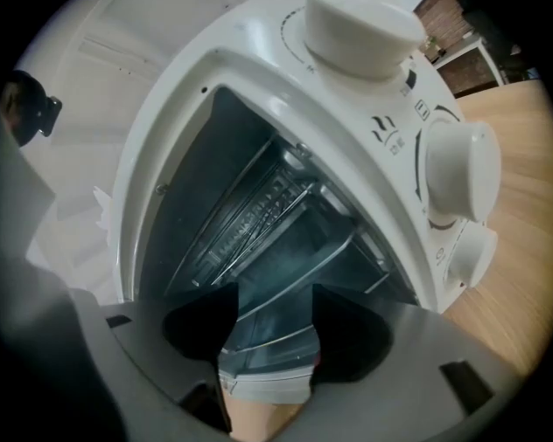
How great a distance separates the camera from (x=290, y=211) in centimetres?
28.5

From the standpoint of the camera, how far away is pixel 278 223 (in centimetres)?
29.2

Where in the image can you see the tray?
(297,276)

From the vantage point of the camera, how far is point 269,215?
11.27 inches

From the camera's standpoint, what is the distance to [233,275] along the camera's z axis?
0.334m
